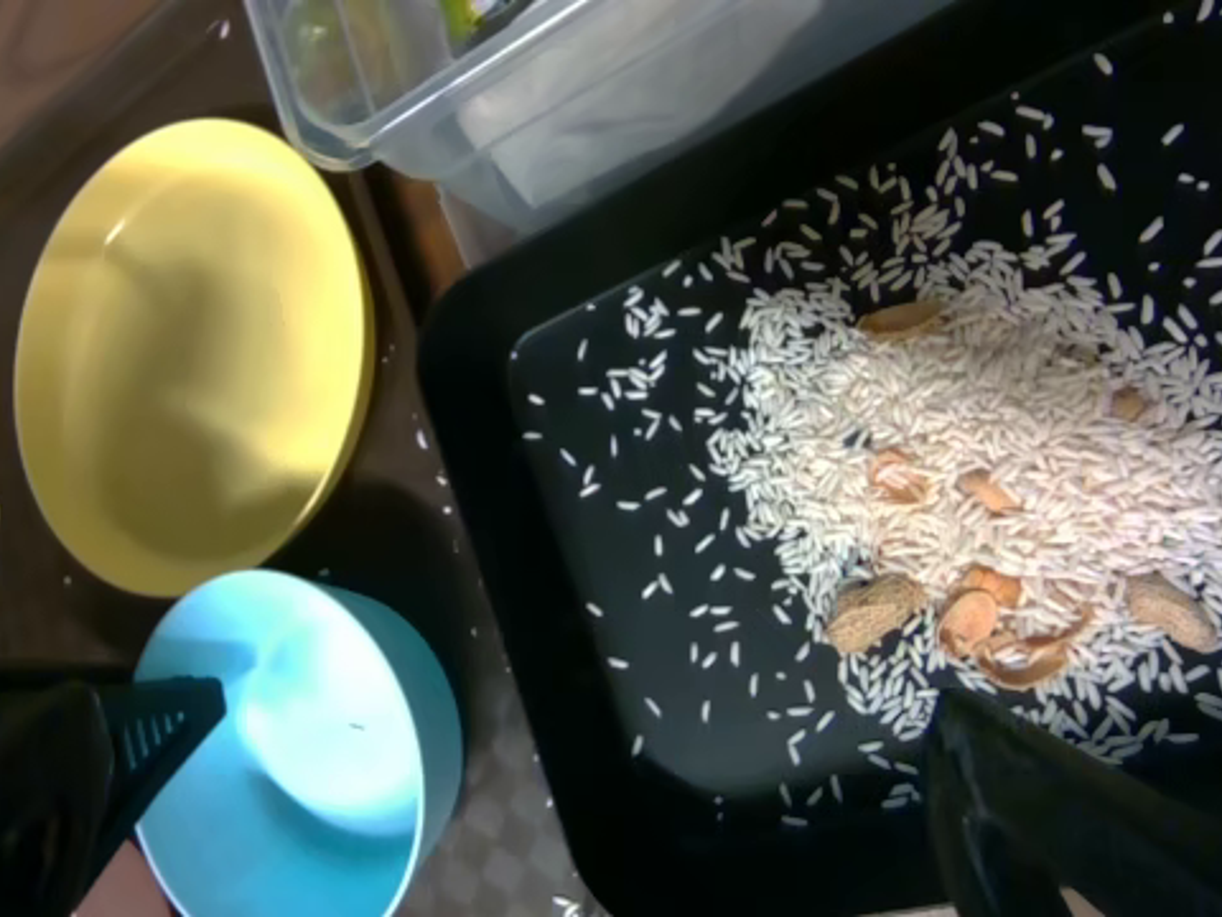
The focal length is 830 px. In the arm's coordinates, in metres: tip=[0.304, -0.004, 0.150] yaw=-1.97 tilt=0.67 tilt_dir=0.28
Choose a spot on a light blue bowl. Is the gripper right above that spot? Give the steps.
Light blue bowl: pixel (294, 824)
Going straight down, the gripper lands at: (752, 618)
Error right in the picture ~ -0.156 m
Error up in the picture ~ -0.080 m
Picture right, in the arm's axes = (cos(yaw), sin(yaw)) = (cos(-1.97), sin(-1.97)) = (-0.389, -0.921)
Picture up, in the arm's axes = (-sin(yaw), cos(yaw)) = (0.921, -0.389)
Move = error right * picture right + error up * picture up = -0.156 * (-0.389, -0.921) + (-0.080) * (0.921, -0.389) = (-0.013, 0.175) m
Target = tip + move = (0.304, -0.004) + (-0.013, 0.175) = (0.291, 0.171) m
Length of the move = sqrt((-0.013)**2 + 0.175**2) = 0.175 m
Lined up (within 0.02 m)? 0.175 >= 0.02, so no
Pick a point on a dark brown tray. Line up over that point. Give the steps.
Dark brown tray: pixel (385, 543)
Going straight down, the gripper lands at: (752, 618)
Error right in the picture ~ -0.125 m
Error up in the picture ~ 0.019 m
Picture right, in the arm's axes = (cos(yaw), sin(yaw)) = (cos(-1.97), sin(-1.97)) = (-0.389, -0.921)
Picture up, in the arm's axes = (-sin(yaw), cos(yaw)) = (0.921, -0.389)
Move = error right * picture right + error up * picture up = -0.125 * (-0.389, -0.921) + 0.019 * (0.921, -0.389) = (0.066, 0.108) m
Target = tip + move = (0.304, -0.004) + (0.066, 0.108) = (0.370, 0.104) m
Length of the move = sqrt(0.066**2 + 0.108**2) = 0.127 m
Lined up before the move (within 0.02 m)? 0.127 >= 0.02, so no
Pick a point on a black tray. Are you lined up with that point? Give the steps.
Black tray: pixel (683, 852)
Going straight down, the gripper lands at: (752, 618)
Error right in the picture ~ -0.020 m
Error up in the picture ~ -0.068 m
Picture right, in the arm's axes = (cos(yaw), sin(yaw)) = (cos(-1.97), sin(-1.97)) = (-0.389, -0.921)
Picture up, in the arm's axes = (-sin(yaw), cos(yaw)) = (0.921, -0.389)
Move = error right * picture right + error up * picture up = -0.020 * (-0.389, -0.921) + (-0.068) * (0.921, -0.389) = (-0.055, 0.045) m
Target = tip + move = (0.304, -0.004) + (-0.055, 0.045) = (0.249, 0.041) m
Length of the move = sqrt((-0.055)**2 + 0.045**2) = 0.071 m
Lined up (within 0.02 m)? 0.071 >= 0.02, so no
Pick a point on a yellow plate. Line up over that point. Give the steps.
Yellow plate: pixel (192, 360)
Going straight down, the gripper lands at: (752, 618)
Error right in the picture ~ -0.216 m
Error up in the picture ~ 0.090 m
Picture right, in the arm's axes = (cos(yaw), sin(yaw)) = (cos(-1.97), sin(-1.97)) = (-0.389, -0.921)
Picture up, in the arm's axes = (-sin(yaw), cos(yaw)) = (0.921, -0.389)
Move = error right * picture right + error up * picture up = -0.216 * (-0.389, -0.921) + 0.090 * (0.921, -0.389) = (0.167, 0.164) m
Target = tip + move = (0.304, -0.004) + (0.167, 0.164) = (0.471, 0.160) m
Length of the move = sqrt(0.167**2 + 0.164**2) = 0.234 m
Lined up before the move (within 0.02 m)? 0.234 >= 0.02, so no
